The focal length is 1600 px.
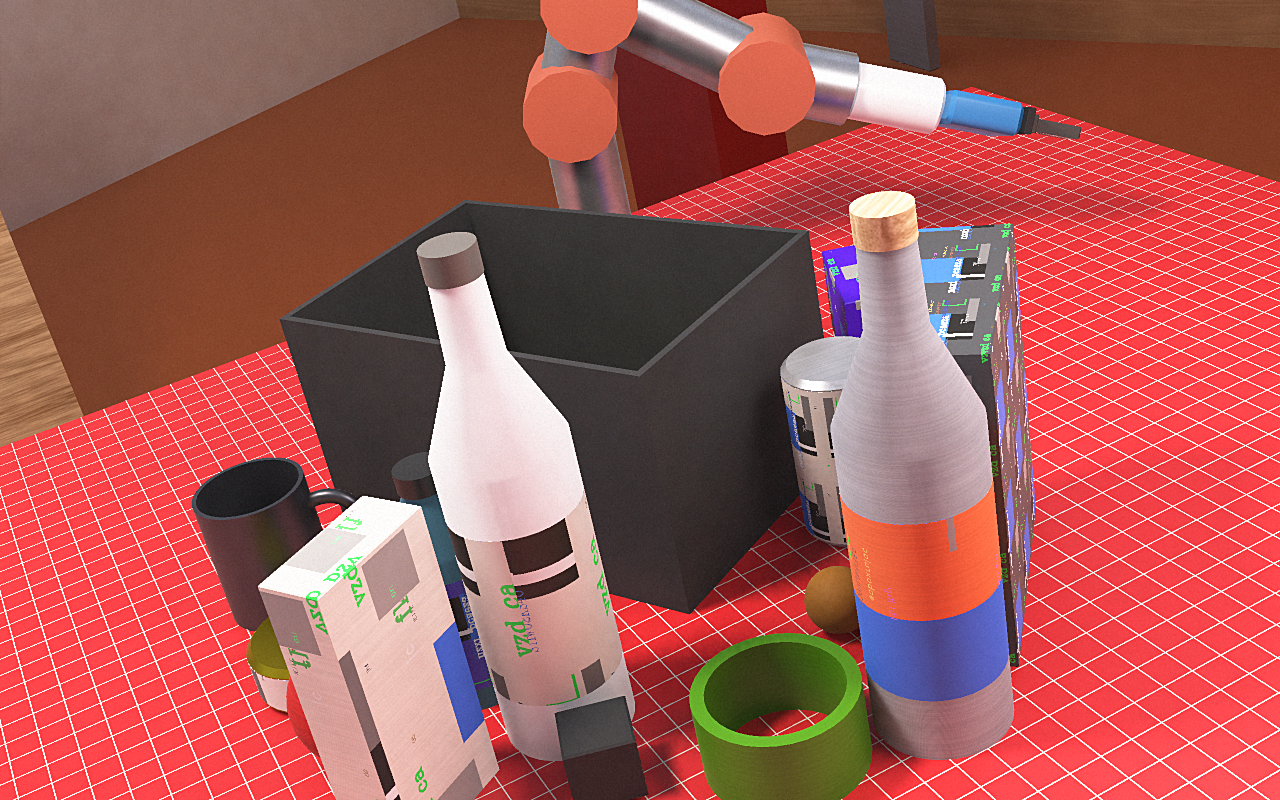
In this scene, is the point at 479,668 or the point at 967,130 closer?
the point at 479,668

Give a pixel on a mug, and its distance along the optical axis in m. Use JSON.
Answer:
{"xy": [261, 531], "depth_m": 1.023}

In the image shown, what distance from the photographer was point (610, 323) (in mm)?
1184

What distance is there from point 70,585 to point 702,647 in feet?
1.620

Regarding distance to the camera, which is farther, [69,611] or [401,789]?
[69,611]

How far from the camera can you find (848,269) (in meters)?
1.147

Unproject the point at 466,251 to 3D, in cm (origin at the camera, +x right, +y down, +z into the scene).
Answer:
(-8.4, -7.2, 77.4)

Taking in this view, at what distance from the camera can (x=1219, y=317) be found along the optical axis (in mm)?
1190

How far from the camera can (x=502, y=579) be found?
2.738 feet

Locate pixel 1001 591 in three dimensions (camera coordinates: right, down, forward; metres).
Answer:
(0.185, 0.098, 0.815)

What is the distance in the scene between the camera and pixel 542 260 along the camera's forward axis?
1192 mm

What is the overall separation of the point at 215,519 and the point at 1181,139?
2793 mm

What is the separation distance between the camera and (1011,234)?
2.991 feet

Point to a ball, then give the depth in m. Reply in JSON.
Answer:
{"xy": [832, 600], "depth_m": 0.923}

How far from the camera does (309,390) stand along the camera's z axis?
1.101m

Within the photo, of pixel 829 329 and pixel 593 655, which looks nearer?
pixel 593 655

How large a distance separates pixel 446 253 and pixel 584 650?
23.5 cm

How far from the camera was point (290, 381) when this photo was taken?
139.1cm

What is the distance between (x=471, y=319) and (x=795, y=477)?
0.357 metres
